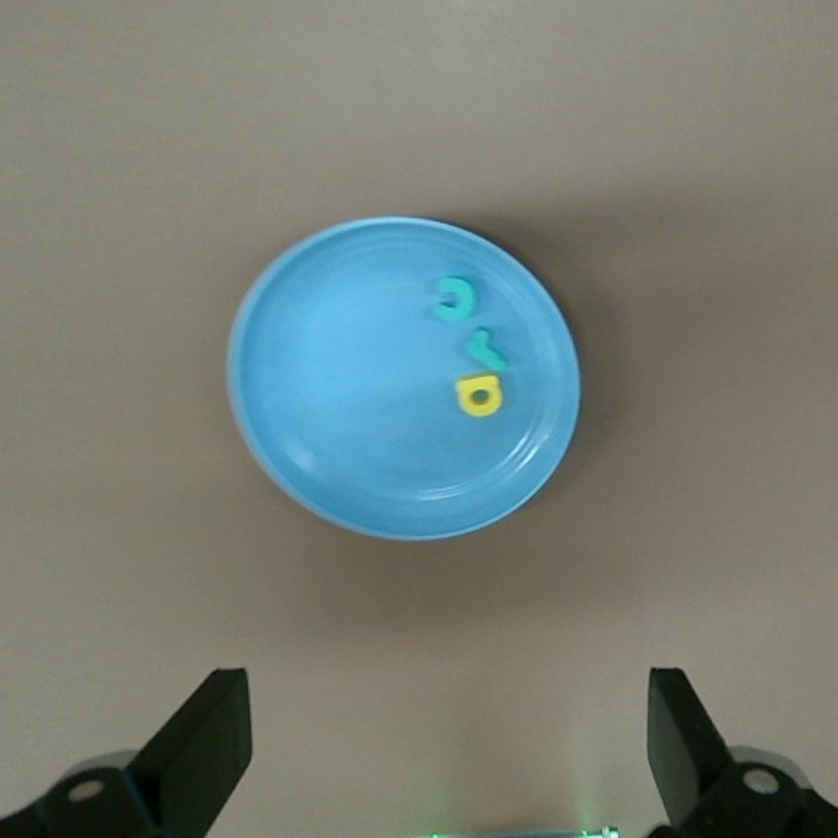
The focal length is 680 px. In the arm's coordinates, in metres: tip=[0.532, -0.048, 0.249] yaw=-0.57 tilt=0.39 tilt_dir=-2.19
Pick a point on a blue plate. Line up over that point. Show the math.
Blue plate: at (351, 386)
Going straight down, the gripper lands at: (482, 334)
Offset right in the picture ≈ -0.080 m
Offset up in the picture ≈ -0.033 m
Picture right, in the arm's axes = (cos(yaw), sin(yaw)) = (cos(-0.57), sin(-0.57)) = (0.842, -0.540)
Picture up, in the arm's axes = (-sin(yaw), cos(yaw)) = (0.540, 0.842)
Move = offset right · picture right + offset up · picture up = -0.080 · (0.842, -0.540) + (-0.033) · (0.540, 0.842) = (-0.085, 0.015) m
Target = tip + move = (0.532, -0.048) + (-0.085, 0.015) = (0.447, -0.033) m
Length of the move = √((-0.085)² + 0.015²) = 0.086 m
Already lined up (within 0.02 m)? 0.086 ≥ 0.02, so no
